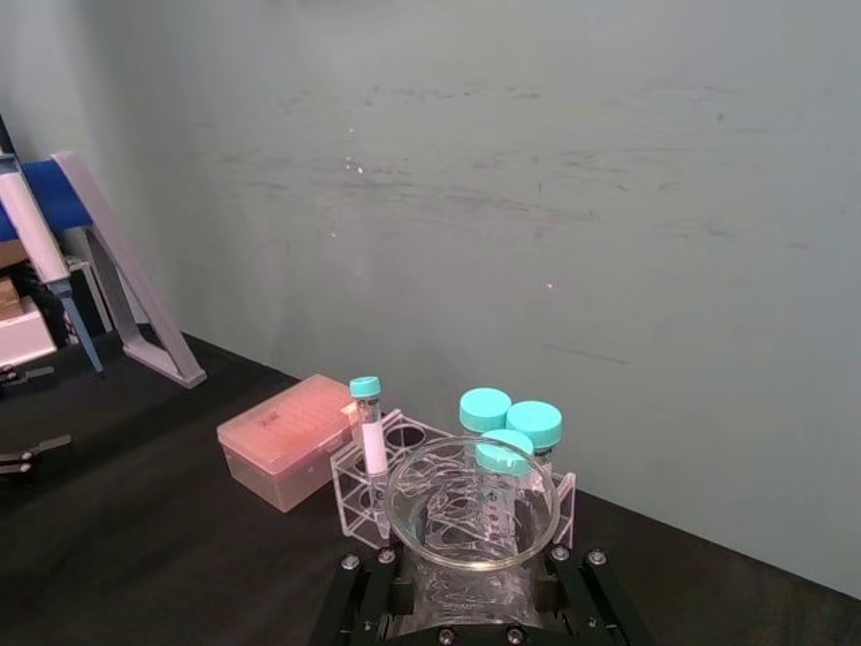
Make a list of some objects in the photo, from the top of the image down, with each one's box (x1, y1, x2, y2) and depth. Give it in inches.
1. pipette: [0, 117, 104, 375], 19.6 in
2. pipette stand: [19, 152, 206, 388], 21.3 in
3. pink pipette tip box: [217, 374, 354, 511], 16.8 in
4. vial with teal cap: [350, 375, 390, 541], 14.8 in
5. vial with teal cap: [459, 388, 511, 468], 13.4 in
6. vial with teal cap: [506, 401, 564, 472], 12.7 in
7. vial with teal cap: [475, 429, 533, 549], 5.2 in

